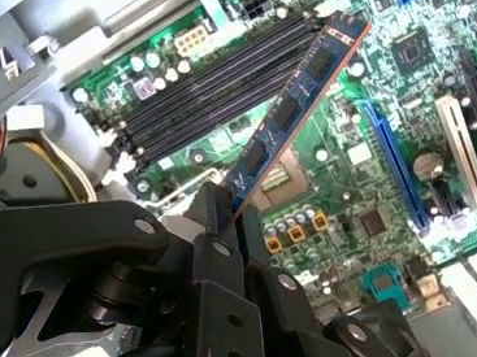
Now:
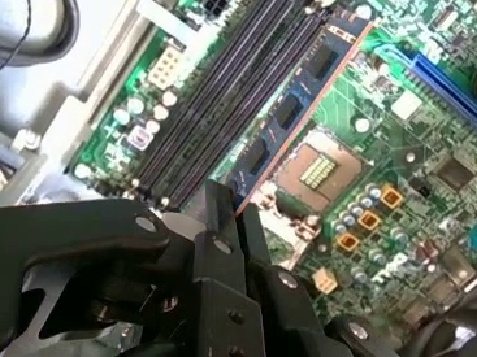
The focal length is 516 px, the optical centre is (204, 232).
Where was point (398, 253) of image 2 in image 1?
[306, 270]
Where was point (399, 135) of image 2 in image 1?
[345, 175]
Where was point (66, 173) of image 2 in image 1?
[63, 91]
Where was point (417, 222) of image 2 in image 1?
[330, 250]
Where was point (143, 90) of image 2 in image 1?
[163, 50]
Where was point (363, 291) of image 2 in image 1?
hidden
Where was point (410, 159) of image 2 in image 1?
[345, 197]
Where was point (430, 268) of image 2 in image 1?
[326, 290]
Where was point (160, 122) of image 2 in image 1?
[167, 82]
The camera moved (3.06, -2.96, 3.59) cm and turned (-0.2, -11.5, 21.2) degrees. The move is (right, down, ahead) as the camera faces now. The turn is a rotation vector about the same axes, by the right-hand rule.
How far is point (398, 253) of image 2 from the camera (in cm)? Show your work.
In image 1: (306, 270)
Lens distortion: small
Without the rotation = (306, 270) rotated by (0.2, 11.5, -21.2) degrees = (424, 209)
Disparity in y = 209 - 253 = -44 px
Pixels from centre = 209 - 232 = -23 px
Depth = (focal length * move down - pixels from centre * move ahead) / disparity = (516 * (-2.96) - (-23) * 3.59) / (-44) = (-1527.36 - (-82.57)) / (-44) = -1444.79 / (-44) = 32.8 cm
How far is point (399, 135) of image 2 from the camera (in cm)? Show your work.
In image 1: (345, 175)
Lens distortion: small
Without the rotation = (345, 175) rotated by (0.2, 11.5, -21.2) degrees = (428, 98)
Disparity in y = 98 - 135 = -37 px
Pixels from centre = 98 - 232 = -134 px
Depth = (focal length * move down - pixels from centre * move ahead) / disparity = (516 * (-2.96) - (-134) * 3.59) / (-37) = (-1527.36 - (-481.06)) / (-37) = -1046.3 / (-37) = 28.3 cm
